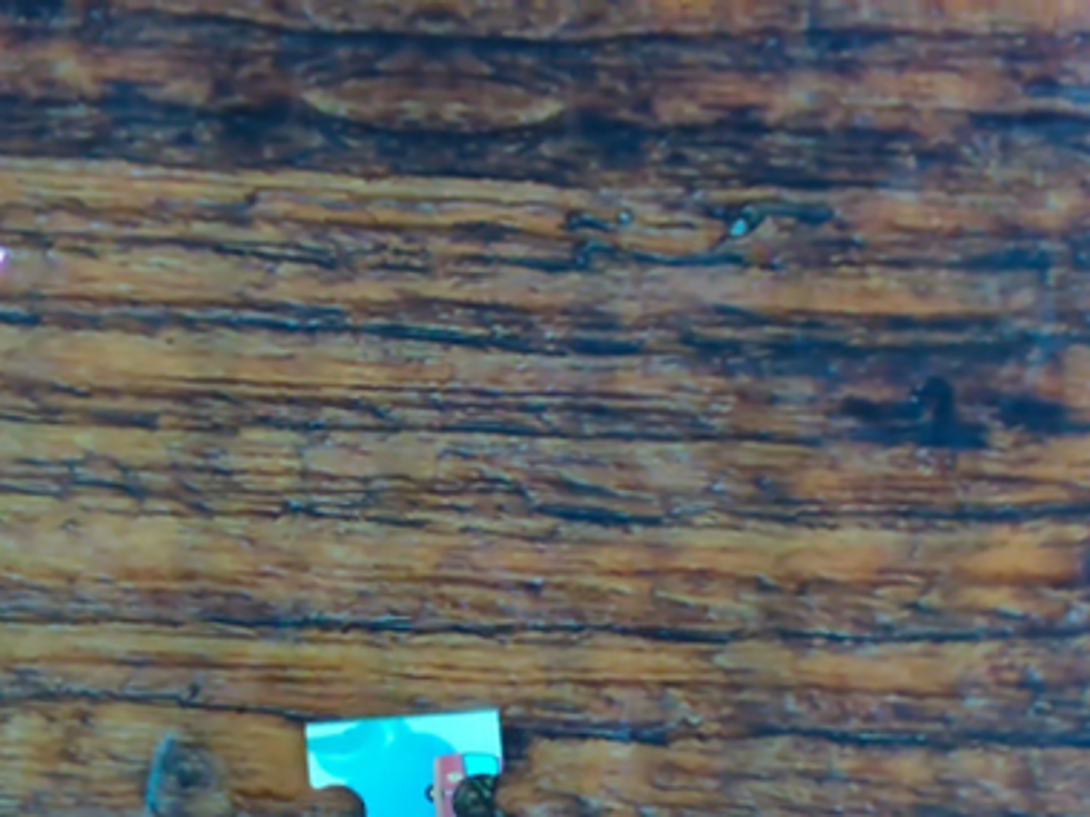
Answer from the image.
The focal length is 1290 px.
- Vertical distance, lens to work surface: 0.28 m.
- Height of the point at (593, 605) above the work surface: 0.00 m.
